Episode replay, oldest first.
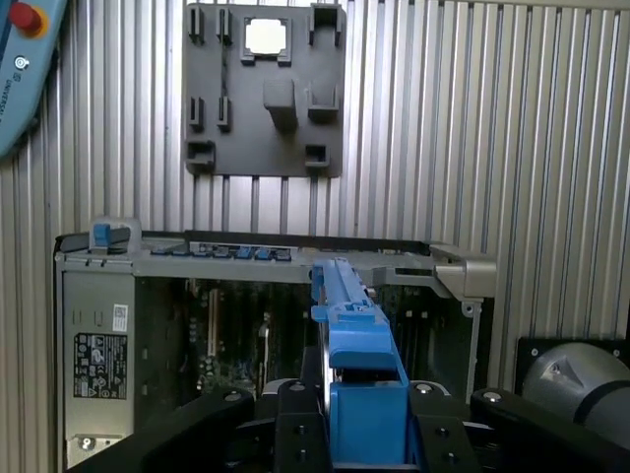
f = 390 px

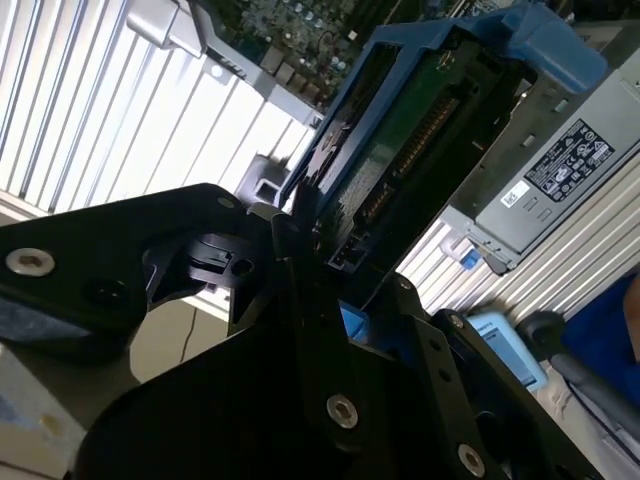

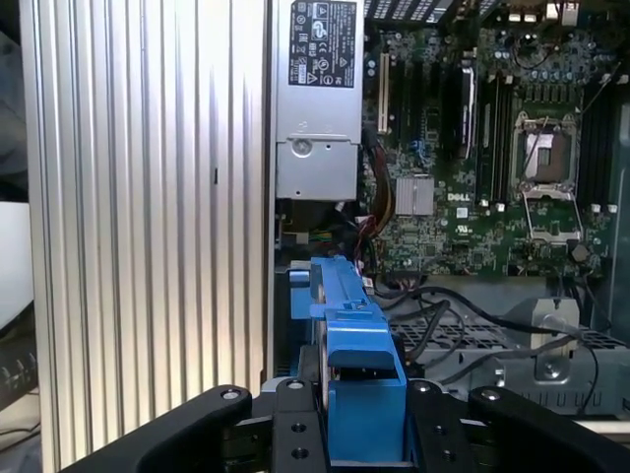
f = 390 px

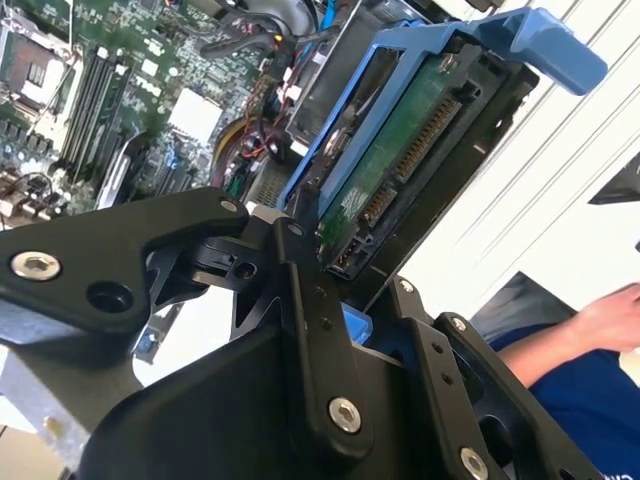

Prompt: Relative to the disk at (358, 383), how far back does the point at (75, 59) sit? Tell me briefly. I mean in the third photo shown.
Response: 36.5 cm behind.

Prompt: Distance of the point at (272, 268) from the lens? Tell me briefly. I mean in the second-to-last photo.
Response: About 31.4 cm from the camera.

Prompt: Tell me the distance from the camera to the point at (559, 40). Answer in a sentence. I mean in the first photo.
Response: The point at (559, 40) sits about 52.1 cm away.

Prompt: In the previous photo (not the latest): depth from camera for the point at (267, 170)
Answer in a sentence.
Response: It's 30.9 cm away.

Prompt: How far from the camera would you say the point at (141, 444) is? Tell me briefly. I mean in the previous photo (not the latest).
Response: 8.5 cm from the camera.

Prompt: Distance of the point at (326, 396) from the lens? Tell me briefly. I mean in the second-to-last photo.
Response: Close to 10.7 cm.

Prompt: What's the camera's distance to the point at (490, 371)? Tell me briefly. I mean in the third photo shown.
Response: Looks like 37.2 cm.

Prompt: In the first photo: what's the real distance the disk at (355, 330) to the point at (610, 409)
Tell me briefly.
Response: Around 48.8 cm.

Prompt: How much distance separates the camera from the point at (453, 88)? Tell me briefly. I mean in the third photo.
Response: About 41.1 cm.

